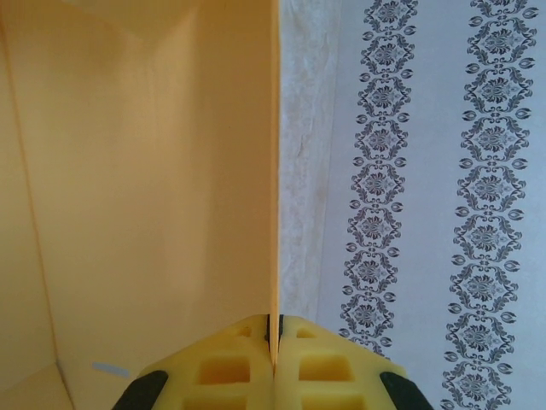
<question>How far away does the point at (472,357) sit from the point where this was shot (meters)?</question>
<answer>Approximately 0.399 meters.</answer>
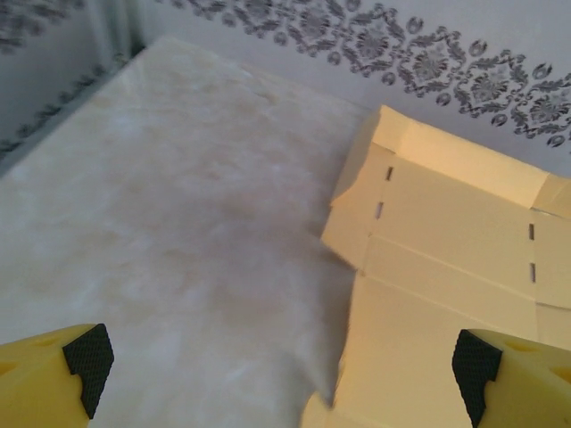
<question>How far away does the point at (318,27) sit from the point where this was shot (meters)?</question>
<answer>Approximately 0.343 meters.</answer>
